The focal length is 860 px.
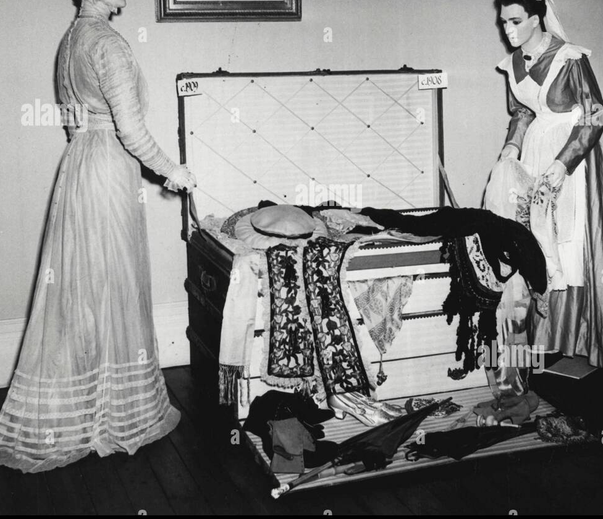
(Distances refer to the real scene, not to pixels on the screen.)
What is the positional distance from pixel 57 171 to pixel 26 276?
561 millimetres

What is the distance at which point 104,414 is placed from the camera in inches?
142

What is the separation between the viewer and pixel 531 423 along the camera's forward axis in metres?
3.72

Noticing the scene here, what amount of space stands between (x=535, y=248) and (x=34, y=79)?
251 centimetres

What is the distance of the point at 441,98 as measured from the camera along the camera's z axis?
4.79 metres

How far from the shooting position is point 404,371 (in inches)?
156

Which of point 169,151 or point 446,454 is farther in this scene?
point 169,151

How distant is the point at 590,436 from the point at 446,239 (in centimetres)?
105

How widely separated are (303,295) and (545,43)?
176 centimetres

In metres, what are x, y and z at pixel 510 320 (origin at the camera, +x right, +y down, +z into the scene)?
(1.00, 0.29, 4.08)

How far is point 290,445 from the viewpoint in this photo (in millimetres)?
3380

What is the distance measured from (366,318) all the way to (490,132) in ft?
5.71

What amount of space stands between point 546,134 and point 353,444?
1861 millimetres

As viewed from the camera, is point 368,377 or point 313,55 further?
point 313,55

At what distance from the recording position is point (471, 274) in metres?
3.88

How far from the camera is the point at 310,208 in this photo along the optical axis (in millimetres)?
4384

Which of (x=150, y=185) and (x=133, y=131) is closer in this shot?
(x=133, y=131)

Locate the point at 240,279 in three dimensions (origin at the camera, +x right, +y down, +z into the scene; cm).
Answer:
(-26, 8, 365)

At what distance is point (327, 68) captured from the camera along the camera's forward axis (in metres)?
4.61

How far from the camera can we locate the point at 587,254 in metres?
4.39

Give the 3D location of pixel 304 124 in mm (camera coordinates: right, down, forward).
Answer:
(18, -720, 4578)
